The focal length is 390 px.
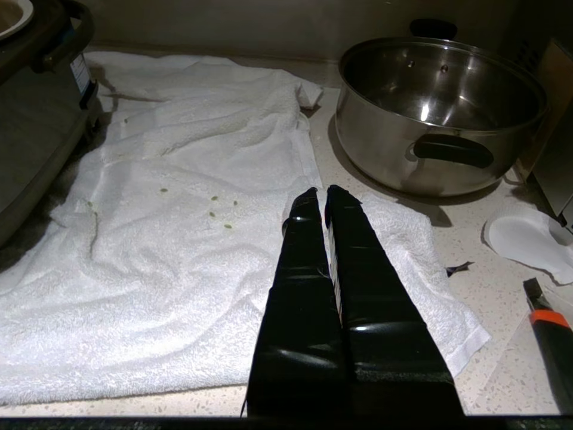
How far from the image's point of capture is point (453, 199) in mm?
483

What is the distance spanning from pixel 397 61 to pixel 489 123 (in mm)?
160

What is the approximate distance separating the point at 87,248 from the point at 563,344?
0.461 metres

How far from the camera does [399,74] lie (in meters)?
0.572

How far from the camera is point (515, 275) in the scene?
0.408 metres

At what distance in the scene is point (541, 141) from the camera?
0.482 metres

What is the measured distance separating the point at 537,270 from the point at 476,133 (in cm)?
17.0

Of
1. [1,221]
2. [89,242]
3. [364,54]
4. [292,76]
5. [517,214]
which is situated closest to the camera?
[1,221]

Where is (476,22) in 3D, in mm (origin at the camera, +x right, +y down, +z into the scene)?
(306, -310, 610)

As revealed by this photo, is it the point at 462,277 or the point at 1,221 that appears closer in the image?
the point at 1,221

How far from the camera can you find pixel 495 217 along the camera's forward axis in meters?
0.459

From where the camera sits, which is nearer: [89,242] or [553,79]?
[89,242]

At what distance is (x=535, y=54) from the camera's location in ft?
1.685

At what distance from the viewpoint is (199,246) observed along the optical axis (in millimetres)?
398

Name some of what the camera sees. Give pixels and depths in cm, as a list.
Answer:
- white terry towel (152,226): 41.3 cm

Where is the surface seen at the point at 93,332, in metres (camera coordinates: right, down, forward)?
(-0.164, 0.100, 0.328)

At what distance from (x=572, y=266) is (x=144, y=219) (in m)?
0.476

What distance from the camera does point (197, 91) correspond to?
1.956 feet
